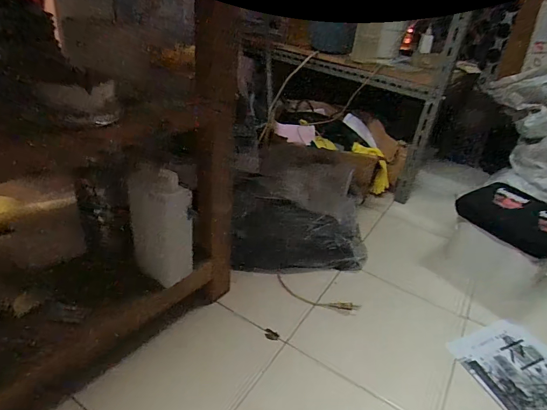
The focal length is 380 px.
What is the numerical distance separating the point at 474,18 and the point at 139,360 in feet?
4.702

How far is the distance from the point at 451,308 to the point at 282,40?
3.017 ft

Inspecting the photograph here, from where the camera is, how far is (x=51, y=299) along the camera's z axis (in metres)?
0.599

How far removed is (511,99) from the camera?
1081 mm

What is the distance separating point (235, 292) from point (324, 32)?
32.51 inches

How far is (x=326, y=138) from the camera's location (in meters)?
1.305

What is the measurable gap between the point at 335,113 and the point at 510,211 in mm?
606

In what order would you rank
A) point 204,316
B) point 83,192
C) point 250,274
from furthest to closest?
point 250,274
point 204,316
point 83,192

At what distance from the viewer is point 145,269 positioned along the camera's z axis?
670 mm

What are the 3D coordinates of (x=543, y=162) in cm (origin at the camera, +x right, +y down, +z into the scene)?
(78.2, -12.4, 106.9)

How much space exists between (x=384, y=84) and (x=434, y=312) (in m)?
0.676

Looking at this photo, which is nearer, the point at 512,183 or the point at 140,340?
the point at 140,340

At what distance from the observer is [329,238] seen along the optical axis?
3.055 feet

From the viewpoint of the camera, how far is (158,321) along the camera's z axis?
2.284 feet

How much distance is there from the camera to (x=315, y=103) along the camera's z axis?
4.207ft

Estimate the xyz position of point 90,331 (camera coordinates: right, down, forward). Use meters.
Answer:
(-0.300, 0.208, 0.629)

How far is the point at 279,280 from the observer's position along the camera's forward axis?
90.3 centimetres

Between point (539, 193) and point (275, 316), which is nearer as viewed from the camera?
point (275, 316)

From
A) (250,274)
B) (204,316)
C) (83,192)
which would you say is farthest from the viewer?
(250,274)

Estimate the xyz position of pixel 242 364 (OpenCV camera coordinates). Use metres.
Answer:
(-0.056, 0.291, 0.689)

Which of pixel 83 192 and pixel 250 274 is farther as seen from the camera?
pixel 250 274

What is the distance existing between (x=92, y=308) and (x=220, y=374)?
9.65 inches

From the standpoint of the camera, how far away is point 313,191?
3.109 feet
